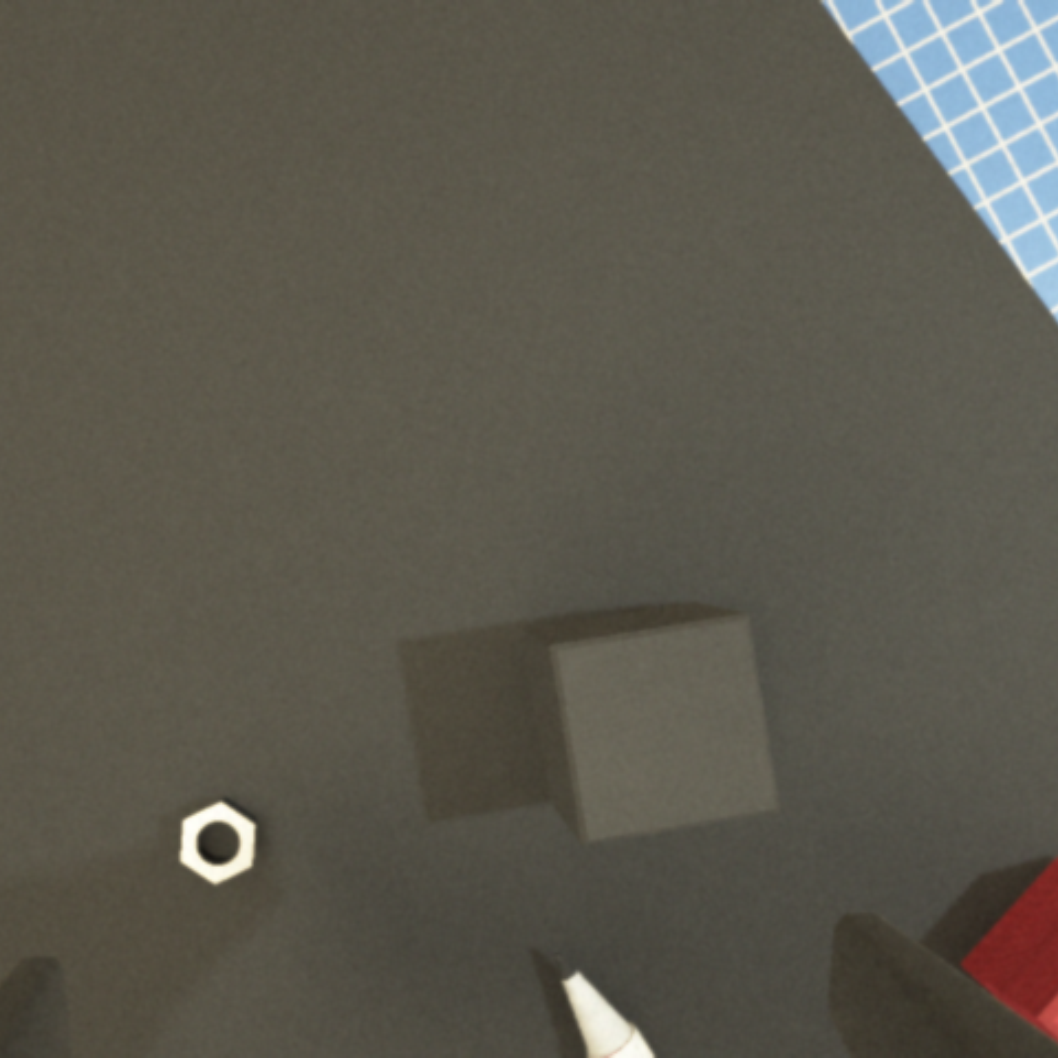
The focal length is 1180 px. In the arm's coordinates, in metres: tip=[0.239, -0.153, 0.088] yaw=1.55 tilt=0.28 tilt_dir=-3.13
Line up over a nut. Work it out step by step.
Nut: at (206, 858)
Where the gripper would land: (411, 797)
Offset right in the picture ≈ -0.039 m
Offset up in the picture ≈ -0.009 m
Picture right, in the arm's axes = (cos(yaw), sin(yaw)) = (cos(1.55), sin(1.55)) = (0.021, 1.000)
Picture up, in the arm's axes = (-sin(yaw), cos(yaw)) = (-1.000, 0.021)
Move = offset right × picture right + offset up × picture up = -0.039 × (0.021, 1.000) + (-0.009) × (-1.000, 0.021) = (0.008, -0.039) m
Target = tip + move = (0.239, -0.153) + (0.008, -0.039) = (0.247, -0.192) m
Distance to move = √(0.008² + (-0.039)²) = 0.040 m
Already lined up (within 0.02 m)? 0.040 ≥ 0.02, so no
